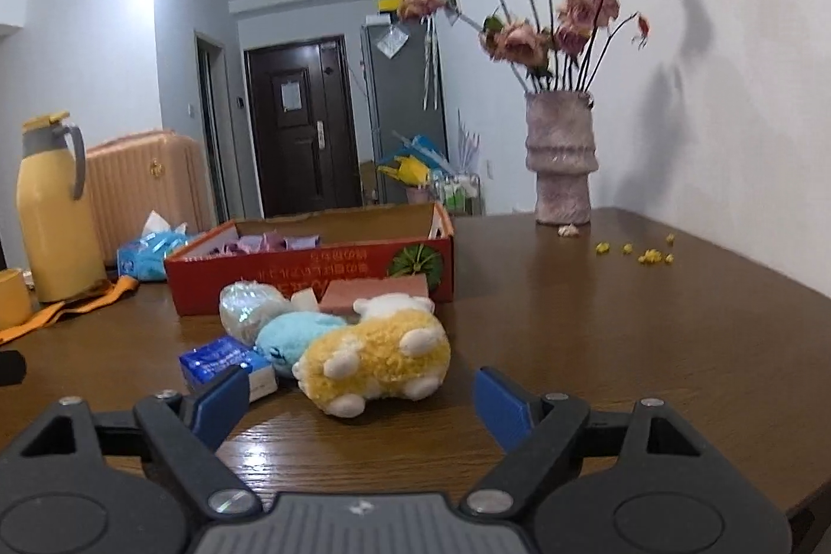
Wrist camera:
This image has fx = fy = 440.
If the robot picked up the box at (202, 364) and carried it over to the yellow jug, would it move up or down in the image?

up

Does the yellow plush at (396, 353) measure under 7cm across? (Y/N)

N

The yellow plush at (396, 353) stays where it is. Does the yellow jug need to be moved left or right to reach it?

right

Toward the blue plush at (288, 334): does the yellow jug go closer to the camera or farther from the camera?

closer

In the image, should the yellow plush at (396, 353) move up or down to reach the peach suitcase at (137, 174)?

up

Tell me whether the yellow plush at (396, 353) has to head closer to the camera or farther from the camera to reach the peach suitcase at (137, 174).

farther

